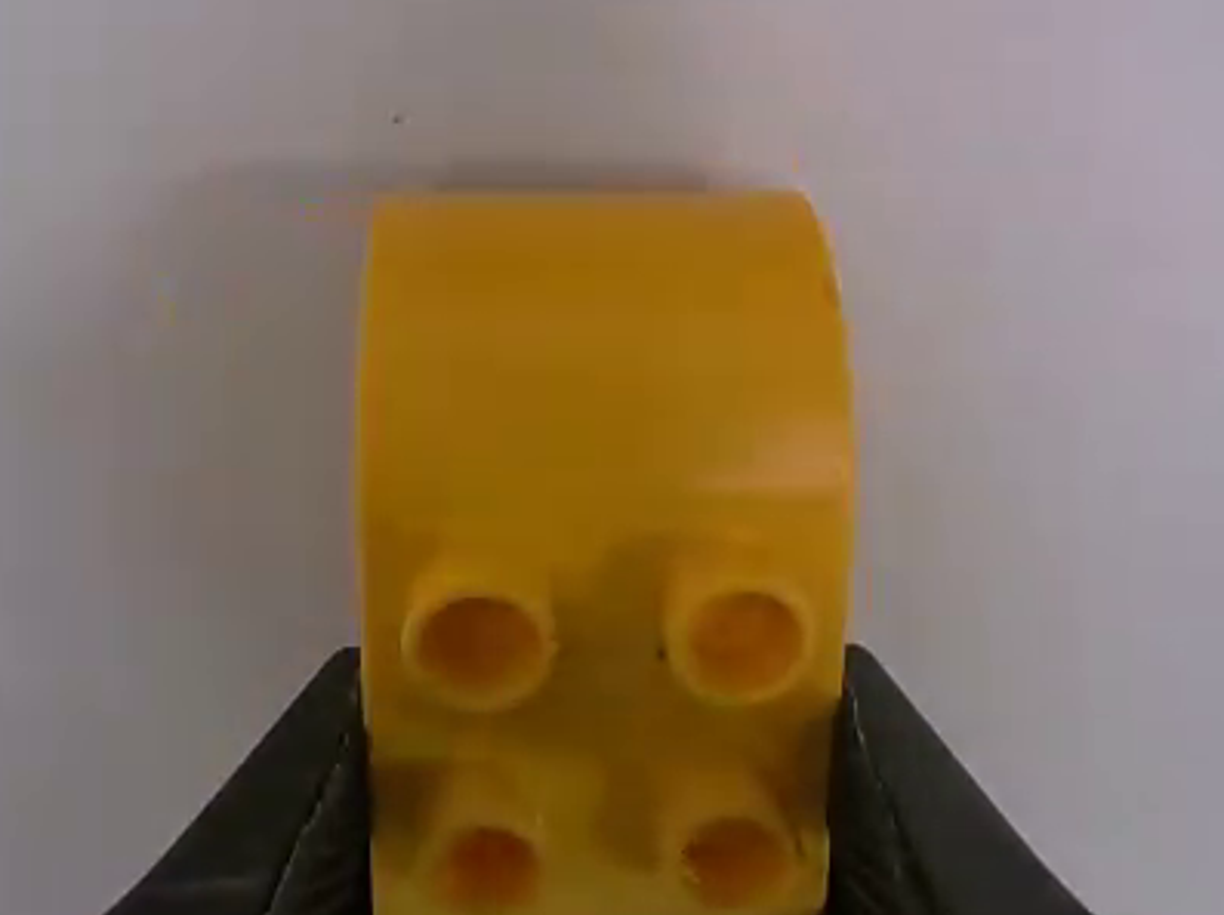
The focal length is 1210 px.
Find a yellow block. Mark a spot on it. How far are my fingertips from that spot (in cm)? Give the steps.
Where the fingertips would meet: pixel (578, 719), depth ≈ 9.5 cm
Yellow block: pixel (612, 426), depth ≈ 7.4 cm
Forward = object depth - fingertip depth = 7.4 - 9.5 = -2.1 cm
Right of the fingertips ≈ 0.2 cm
Down from the fingertips ≈ -2.6 cm
Straight-line distance = √(forward² + right² + down²) = √((-2.1)² + 0.2² + (-2.6)²) = 3.3 cm
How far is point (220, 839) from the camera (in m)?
0.06
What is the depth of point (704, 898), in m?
0.08
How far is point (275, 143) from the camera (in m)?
0.10
